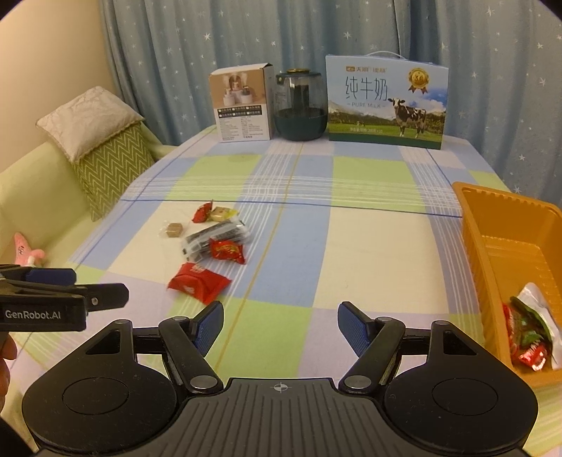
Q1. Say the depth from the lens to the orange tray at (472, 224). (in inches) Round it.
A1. 9

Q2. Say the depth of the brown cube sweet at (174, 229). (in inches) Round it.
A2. 14

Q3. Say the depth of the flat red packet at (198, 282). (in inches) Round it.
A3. 11

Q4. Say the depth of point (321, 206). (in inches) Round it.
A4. 15

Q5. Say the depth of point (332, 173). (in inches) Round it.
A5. 18

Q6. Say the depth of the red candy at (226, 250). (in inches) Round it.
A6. 12

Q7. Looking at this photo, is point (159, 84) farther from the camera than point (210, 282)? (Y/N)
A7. Y.

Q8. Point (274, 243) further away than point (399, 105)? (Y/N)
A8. N.

